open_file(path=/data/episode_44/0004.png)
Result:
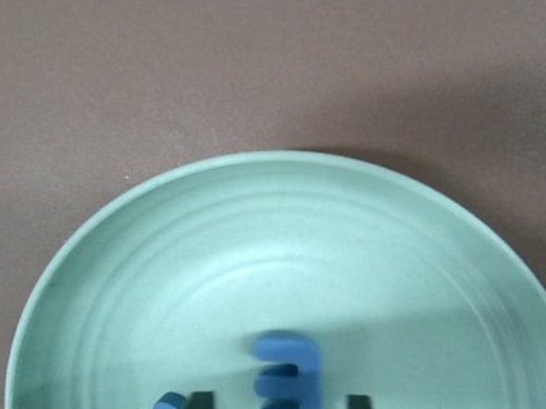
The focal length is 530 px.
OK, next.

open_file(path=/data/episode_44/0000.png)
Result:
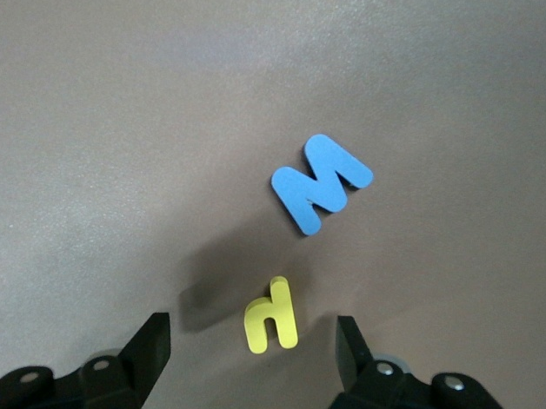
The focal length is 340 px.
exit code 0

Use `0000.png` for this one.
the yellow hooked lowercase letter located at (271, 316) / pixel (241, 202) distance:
5 centimetres
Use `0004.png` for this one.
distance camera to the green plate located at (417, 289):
18 centimetres
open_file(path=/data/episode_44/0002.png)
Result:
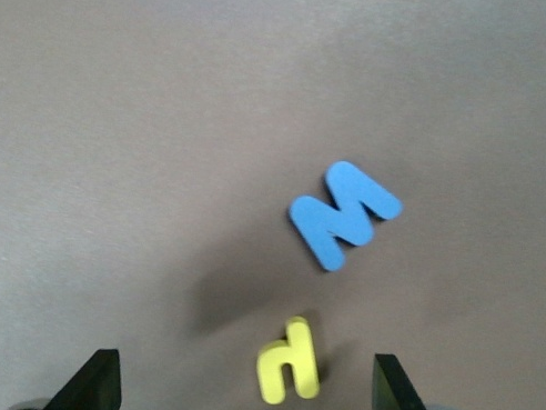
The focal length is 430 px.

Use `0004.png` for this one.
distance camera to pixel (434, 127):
18 centimetres
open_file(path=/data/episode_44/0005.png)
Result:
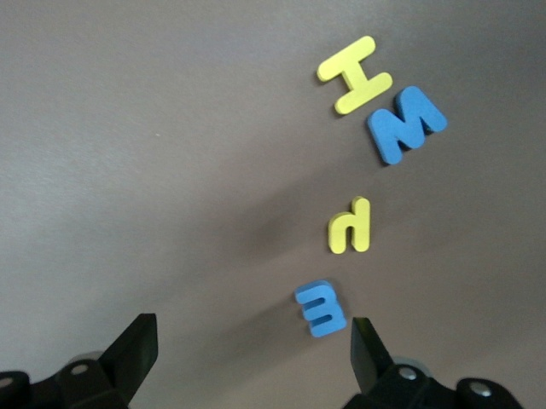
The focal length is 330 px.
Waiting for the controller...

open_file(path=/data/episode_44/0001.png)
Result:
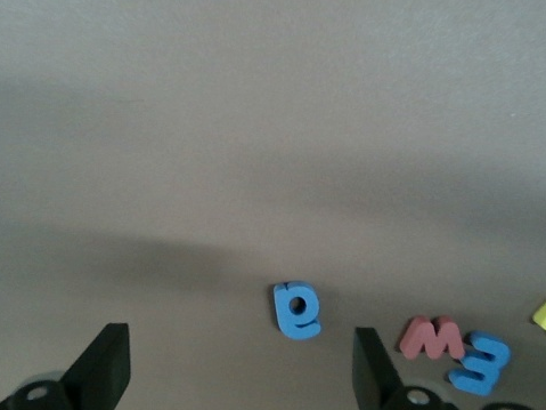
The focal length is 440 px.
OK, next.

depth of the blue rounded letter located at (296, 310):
25 centimetres
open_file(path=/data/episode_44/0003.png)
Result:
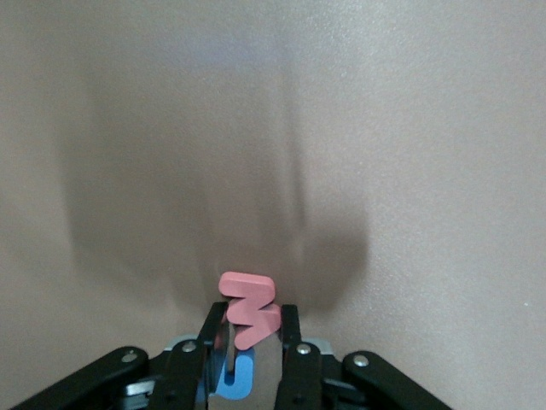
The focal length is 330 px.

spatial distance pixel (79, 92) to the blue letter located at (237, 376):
15 centimetres
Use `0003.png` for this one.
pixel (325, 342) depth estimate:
15 centimetres
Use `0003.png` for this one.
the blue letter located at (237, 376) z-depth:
15 centimetres
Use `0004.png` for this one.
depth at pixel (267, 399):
19 centimetres
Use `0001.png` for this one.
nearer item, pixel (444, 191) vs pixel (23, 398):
pixel (23, 398)
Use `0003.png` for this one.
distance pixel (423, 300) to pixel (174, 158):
13 centimetres
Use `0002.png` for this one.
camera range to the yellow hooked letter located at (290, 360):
17 centimetres
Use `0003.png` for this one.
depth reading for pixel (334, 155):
14 centimetres
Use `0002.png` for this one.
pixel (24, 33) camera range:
16 centimetres
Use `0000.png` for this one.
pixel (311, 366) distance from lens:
17 centimetres
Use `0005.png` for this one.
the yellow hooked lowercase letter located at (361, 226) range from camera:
20 centimetres
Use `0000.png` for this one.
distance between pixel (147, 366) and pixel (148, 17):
14 centimetres
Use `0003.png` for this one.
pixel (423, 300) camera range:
15 centimetres
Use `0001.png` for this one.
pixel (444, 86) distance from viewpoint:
22 centimetres
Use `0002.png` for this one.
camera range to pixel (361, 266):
18 centimetres
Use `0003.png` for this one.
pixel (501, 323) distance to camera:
15 centimetres
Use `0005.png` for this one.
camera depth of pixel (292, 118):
19 centimetres
